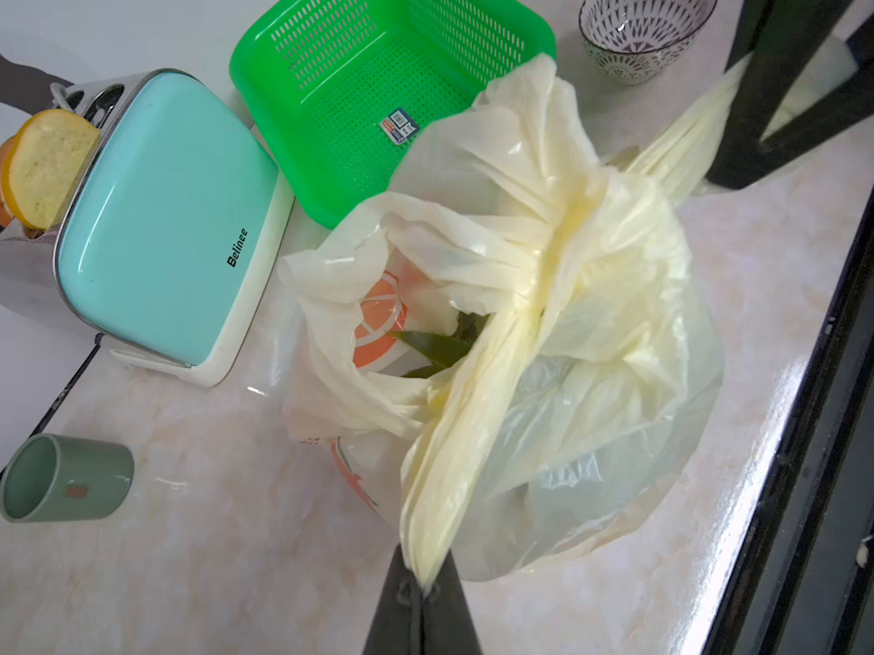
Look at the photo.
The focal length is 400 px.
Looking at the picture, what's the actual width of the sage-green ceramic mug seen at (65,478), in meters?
0.081

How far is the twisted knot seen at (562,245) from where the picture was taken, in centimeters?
10.1

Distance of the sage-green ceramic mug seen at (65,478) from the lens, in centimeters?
38.7

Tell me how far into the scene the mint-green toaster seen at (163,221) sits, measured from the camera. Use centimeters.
36.1

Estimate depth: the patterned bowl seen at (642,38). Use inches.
16.3

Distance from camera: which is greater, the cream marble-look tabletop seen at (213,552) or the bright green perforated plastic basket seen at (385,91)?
bright green perforated plastic basket

